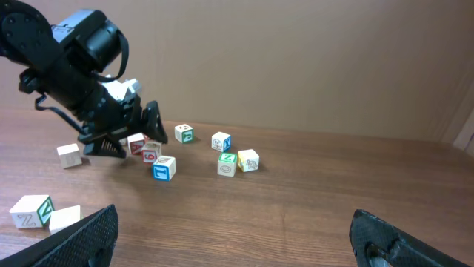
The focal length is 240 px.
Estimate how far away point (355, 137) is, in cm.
62.2
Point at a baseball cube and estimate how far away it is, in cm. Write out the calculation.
Pixel: (164, 167)
Endpoints: (164, 156), (164, 180)
Apparent span = 180 - 156 = 24 px
Real span ≈ 4.2 cm
Distance = focal length × real span / apparent span = 240 × 4.2 / 24 = 42.0 cm
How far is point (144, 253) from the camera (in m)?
0.29
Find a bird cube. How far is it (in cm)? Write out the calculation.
Pixel: (32, 211)
Endpoints: (31, 195), (31, 227)
Apparent span = 227 - 195 = 32 px
Real span ≈ 4.0 cm
Distance = focal length × real span / apparent span = 240 × 4.0 / 32 = 30.0 cm
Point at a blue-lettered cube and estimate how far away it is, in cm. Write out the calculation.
Pixel: (183, 130)
Endpoints: (175, 133), (193, 133)
Apparent span = 193 - 175 = 18 px
Real span ≈ 4.1 cm
Distance = focal length × real span / apparent span = 240 × 4.1 / 18 = 54.7 cm
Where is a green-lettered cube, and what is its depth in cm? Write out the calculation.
Pixel: (227, 159)
Endpoints: (226, 175), (228, 153)
Apparent span = √((228 - 226)² + (175 - 153)²) = 22 px
Real span ≈ 3.9 cm
Distance = focal length × real span / apparent span = 240 × 3.9 / 22 = 42.5 cm
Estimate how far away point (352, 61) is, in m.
0.56
